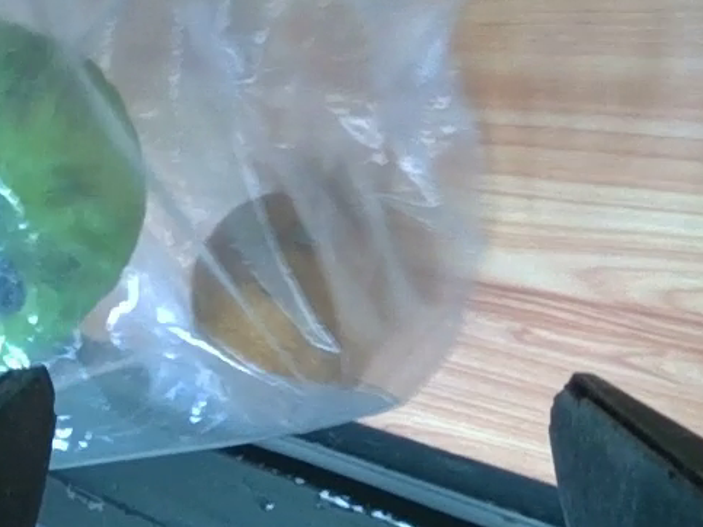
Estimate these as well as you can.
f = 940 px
Of pixel column 692, row 393 and pixel column 280, row 479, the lower depth value goes to pixel column 692, row 393.
Between pixel column 219, row 60 and pixel column 281, row 521, the one closer to the camera is pixel column 219, row 60.
From the look of it, pixel column 642, row 205 is 220 millimeters from the camera.
From the lens, pixel column 626, row 299 is about 235 millimeters away.
